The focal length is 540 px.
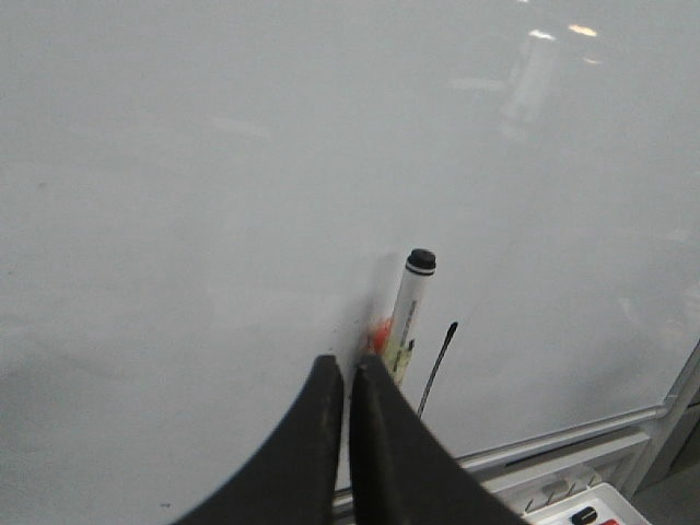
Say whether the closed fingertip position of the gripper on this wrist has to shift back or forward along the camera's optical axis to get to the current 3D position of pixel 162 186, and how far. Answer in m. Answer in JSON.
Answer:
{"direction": "forward", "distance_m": 0.088}

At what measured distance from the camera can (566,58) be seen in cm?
28.6

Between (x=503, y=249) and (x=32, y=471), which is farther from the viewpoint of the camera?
(x=503, y=249)

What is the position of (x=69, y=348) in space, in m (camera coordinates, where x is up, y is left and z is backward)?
(-0.042, 0.111, -0.214)

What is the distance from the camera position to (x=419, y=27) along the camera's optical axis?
0.756ft

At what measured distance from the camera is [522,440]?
476 millimetres

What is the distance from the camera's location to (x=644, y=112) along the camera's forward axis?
34.6 centimetres

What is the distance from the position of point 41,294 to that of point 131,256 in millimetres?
33

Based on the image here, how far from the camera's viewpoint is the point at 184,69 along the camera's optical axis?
0.621 ft

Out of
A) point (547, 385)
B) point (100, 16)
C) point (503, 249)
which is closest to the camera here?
point (100, 16)

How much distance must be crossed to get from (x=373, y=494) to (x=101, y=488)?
0.749 ft

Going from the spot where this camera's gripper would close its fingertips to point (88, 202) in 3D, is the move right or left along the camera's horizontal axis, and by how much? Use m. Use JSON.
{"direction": "left", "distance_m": 0.093}

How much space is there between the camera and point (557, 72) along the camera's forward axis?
0.287 m

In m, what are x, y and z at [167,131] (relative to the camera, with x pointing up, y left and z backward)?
(0.039, 0.066, -0.196)

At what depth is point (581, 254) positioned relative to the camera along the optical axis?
0.385 meters

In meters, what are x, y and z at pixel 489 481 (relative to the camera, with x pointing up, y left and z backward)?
(-0.217, -0.125, -0.489)

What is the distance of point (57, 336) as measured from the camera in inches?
8.24

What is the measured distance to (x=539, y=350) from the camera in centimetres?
41.8

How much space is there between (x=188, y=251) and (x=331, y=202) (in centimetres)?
6.7

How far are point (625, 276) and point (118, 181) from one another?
39.0cm

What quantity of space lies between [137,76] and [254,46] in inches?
1.67

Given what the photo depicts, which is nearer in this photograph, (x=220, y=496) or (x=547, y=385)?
(x=220, y=496)

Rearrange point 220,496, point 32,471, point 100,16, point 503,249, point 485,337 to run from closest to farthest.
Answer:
point 220,496 → point 100,16 → point 32,471 → point 503,249 → point 485,337

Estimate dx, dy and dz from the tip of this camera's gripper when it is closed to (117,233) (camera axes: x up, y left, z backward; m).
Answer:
(0.036, 0.087, -0.087)

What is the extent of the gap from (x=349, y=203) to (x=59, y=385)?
0.470 feet

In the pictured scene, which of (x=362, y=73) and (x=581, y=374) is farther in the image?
(x=581, y=374)

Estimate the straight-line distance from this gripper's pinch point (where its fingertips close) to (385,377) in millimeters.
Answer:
19
